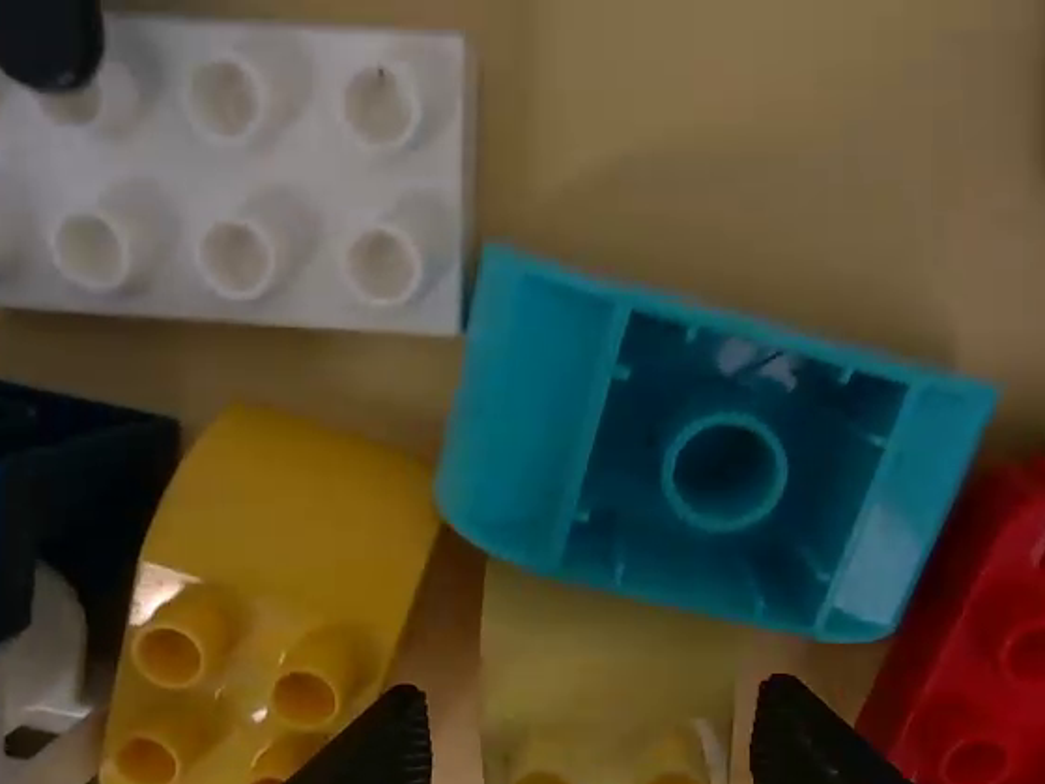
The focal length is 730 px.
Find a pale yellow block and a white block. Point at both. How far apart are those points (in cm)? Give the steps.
Pale yellow block: at (610, 663), depth: about 8.3 cm
White block: at (296, 188), depth: about 8.2 cm
Gap across the image: about 6.4 cm
Depth gap = 8.3 - 8.2 = 0.1 cm
Straight-line distance = sqrt(gap across the image^2 + depth gap^2) = sqrt(6.4^2 + 0.1^2) = 6.4 cm
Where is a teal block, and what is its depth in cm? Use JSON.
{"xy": [724, 470], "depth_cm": 8.4}
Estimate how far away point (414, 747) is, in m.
0.087
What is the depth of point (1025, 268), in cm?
9.3
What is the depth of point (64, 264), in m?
0.081
